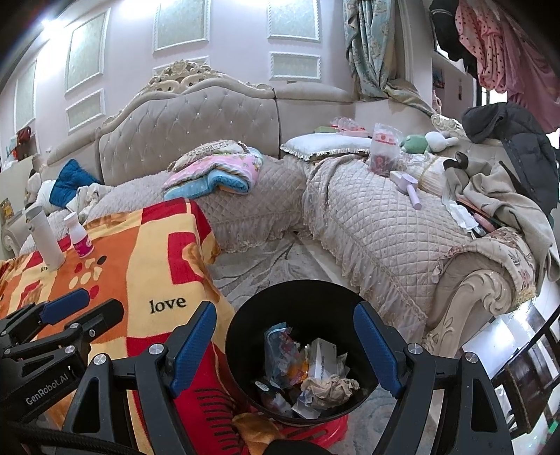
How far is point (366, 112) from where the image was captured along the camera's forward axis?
1466 mm

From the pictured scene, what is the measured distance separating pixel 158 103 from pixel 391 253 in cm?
175.5

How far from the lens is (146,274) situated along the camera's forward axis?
1.003 feet

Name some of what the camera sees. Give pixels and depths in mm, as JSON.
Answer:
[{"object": "crumpled tissue", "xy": [331, 387], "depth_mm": 248}, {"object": "plastic wrapper", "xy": [280, 350], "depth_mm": 304}, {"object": "quilted sofa", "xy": [371, 224], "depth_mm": 716}, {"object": "black bin", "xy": [242, 371], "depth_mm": 264}, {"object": "white carton", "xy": [324, 357], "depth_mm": 325}]

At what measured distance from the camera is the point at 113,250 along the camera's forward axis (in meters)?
0.374

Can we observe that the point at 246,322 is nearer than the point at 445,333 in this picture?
Yes

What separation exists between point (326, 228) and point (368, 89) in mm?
1407

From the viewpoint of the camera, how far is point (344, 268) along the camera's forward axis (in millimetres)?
915

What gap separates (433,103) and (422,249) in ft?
6.484

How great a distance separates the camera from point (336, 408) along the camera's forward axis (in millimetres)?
251

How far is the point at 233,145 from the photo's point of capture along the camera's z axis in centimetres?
111.7

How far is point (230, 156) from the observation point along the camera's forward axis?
99.7 cm

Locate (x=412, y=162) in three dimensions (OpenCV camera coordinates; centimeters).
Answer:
(65.0, -43.0, 87.4)

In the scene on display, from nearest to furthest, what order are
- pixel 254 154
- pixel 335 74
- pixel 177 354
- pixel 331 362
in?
pixel 177 354, pixel 331 362, pixel 254 154, pixel 335 74

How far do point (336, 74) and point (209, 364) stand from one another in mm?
2278

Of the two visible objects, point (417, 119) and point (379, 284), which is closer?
point (379, 284)

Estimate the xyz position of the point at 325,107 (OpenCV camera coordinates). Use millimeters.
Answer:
(376, -1213, 1544)

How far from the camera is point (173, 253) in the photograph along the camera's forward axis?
357mm
